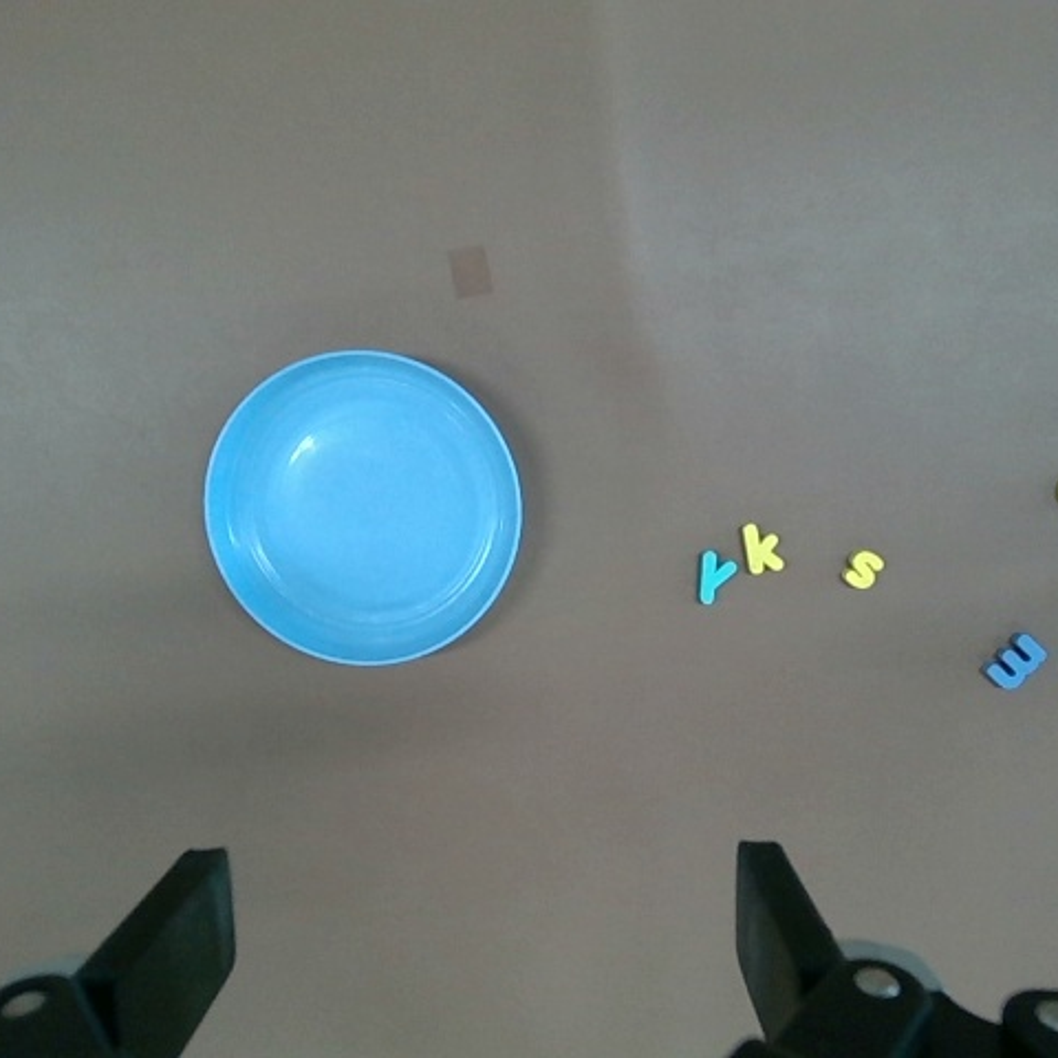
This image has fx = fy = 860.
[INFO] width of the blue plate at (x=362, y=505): 198 millimetres
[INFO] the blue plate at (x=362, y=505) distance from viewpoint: 553 millimetres
